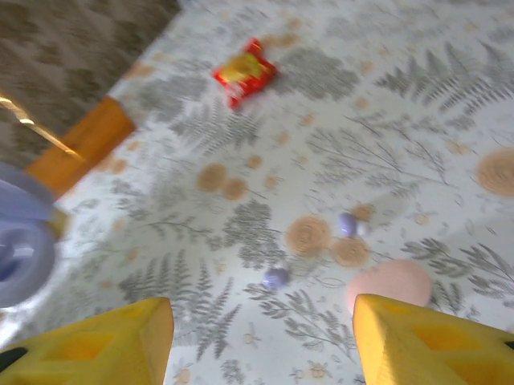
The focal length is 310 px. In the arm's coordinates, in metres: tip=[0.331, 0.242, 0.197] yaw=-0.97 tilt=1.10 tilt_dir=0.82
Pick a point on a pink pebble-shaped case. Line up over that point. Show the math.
Pink pebble-shaped case: at (400, 280)
Going straight down, the gripper lands at: (355, 370)
Offset right in the image ≈ 0.044 m
Offset up in the image ≈ 0.051 m
Image right, in the arm's axes = (cos(yaw), sin(yaw)) = (cos(-0.97), sin(-0.97)) = (0.565, -0.825)
Image up, in the arm's axes = (-sin(yaw), cos(yaw)) = (0.825, 0.565)
Move = offset right × image right + offset up × image up = 0.044 × (0.565, -0.825) + 0.051 × (0.825, 0.565) = (0.067, -0.007) m
Target = tip + move = (0.331, 0.242) + (0.067, -0.007) = (0.398, 0.235) m
Length of the move = √(0.067² + (-0.007)²) = 0.067 m
Lined up to begin with (within 0.02 m)? 0.067 ≥ 0.02, so no
